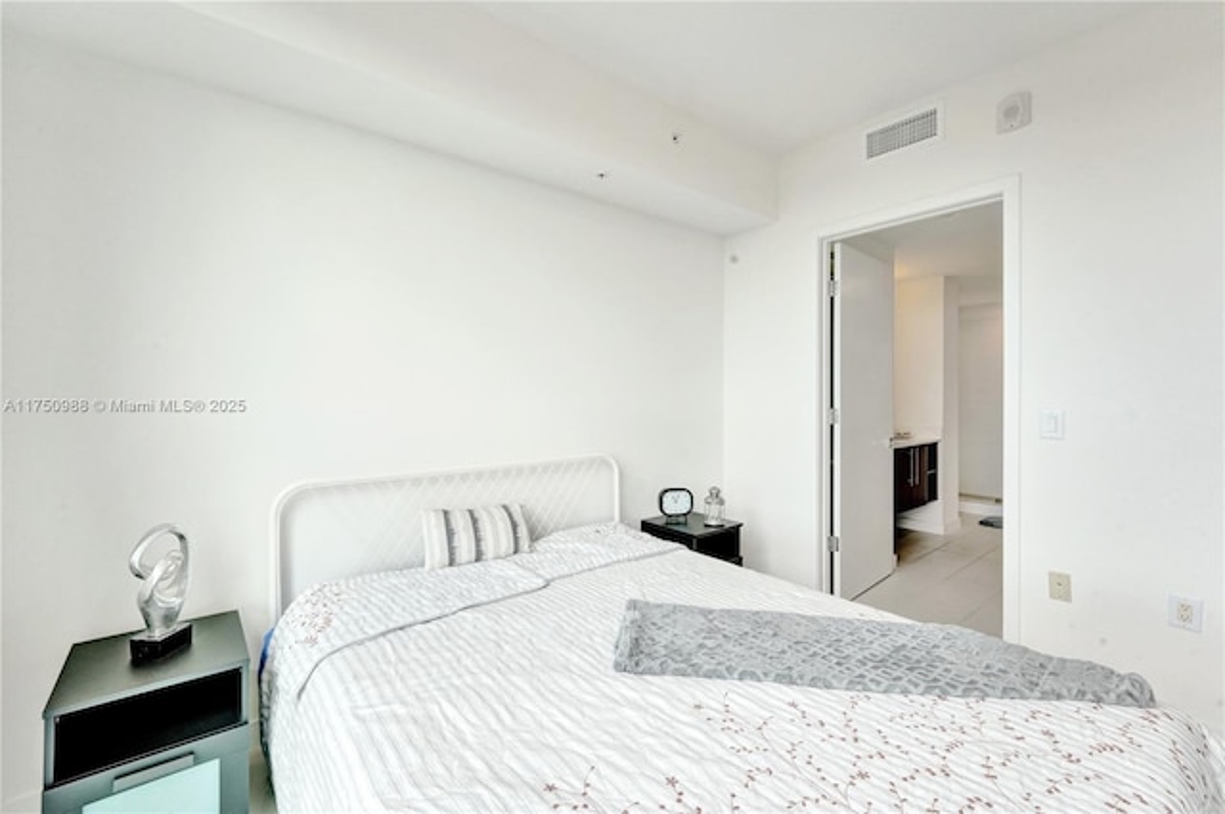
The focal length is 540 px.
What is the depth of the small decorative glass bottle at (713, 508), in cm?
310.0
